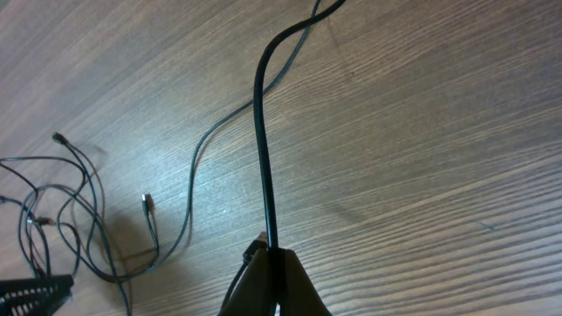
What is the depth value of the spot at pixel (494, 202)?

~9.7 in

distance the spot at pixel (281, 102) and the spot at pixel (51, 101)

~14.6 in

How far from the spot at pixel (393, 138) is the spot at pixel (243, 150)?

~6.2 in

Given the spot at pixel (51, 101) and the spot at pixel (243, 150), return the one closer to the camera.

the spot at pixel (243, 150)

